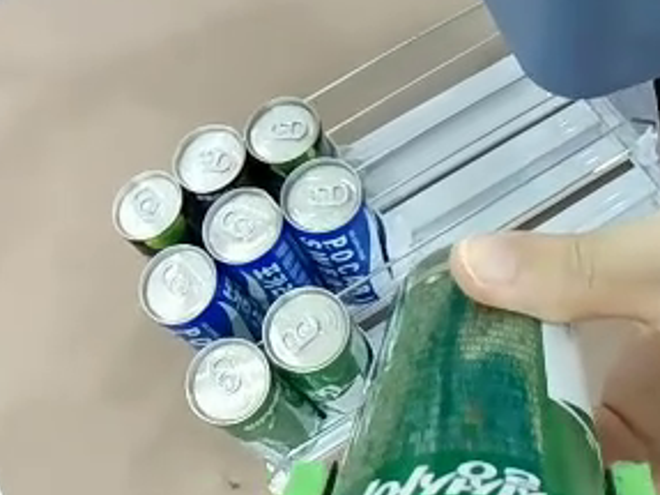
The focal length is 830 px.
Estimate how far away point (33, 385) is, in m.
0.625
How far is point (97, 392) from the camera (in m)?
0.617
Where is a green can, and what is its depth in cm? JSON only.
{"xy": [233, 390], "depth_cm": 45.8}
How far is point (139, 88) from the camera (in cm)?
72.4
